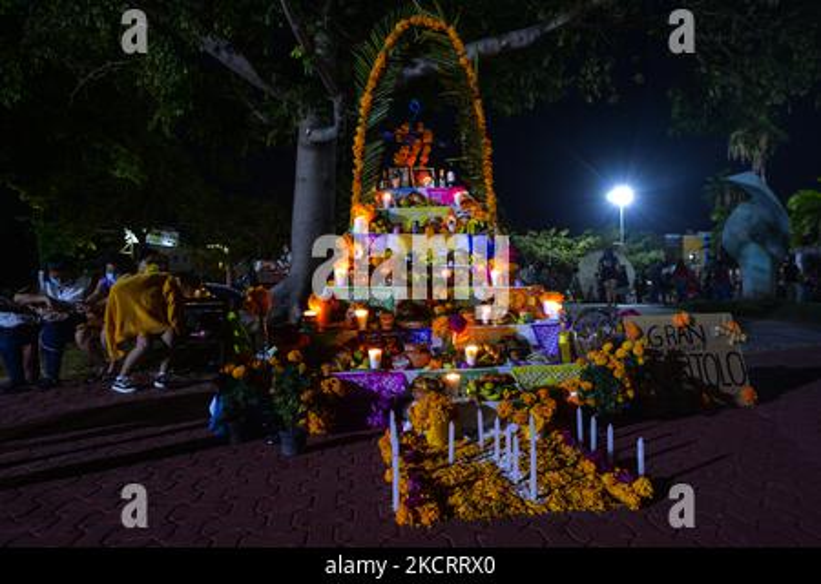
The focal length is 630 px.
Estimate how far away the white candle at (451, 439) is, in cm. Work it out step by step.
Endpoints: (451, 420), (450, 464)
Actual span ≈ 37.6 cm
Apparent span = √((451 - 450)² + (464 - 420)²) = 44 px
Depth = focal length · actual span / apparent span = 630 · 37.6 / 44 = 538.4 cm
